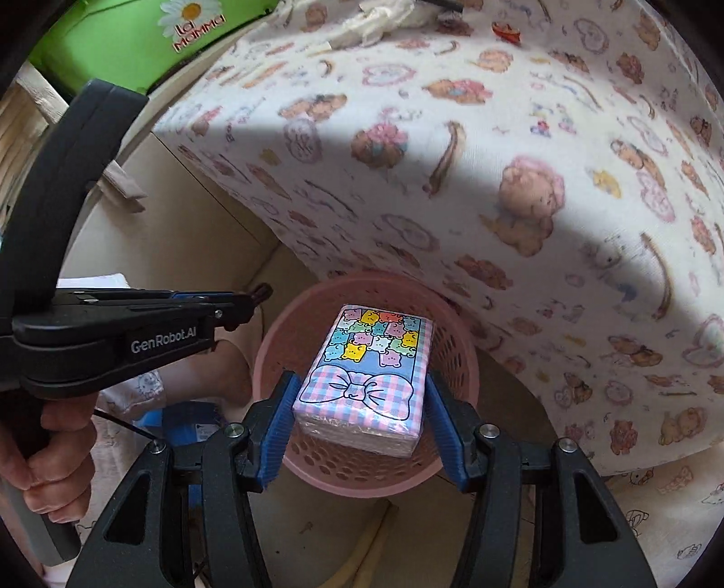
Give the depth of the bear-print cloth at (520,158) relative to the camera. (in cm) ~8 centimetres
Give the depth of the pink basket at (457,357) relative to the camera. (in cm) ~28 centimetres
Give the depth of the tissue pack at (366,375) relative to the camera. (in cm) ~11 centimetres
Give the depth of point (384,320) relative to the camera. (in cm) ~14 centimetres
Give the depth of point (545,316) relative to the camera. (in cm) ~13 centimetres
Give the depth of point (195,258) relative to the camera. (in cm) ~43 centimetres
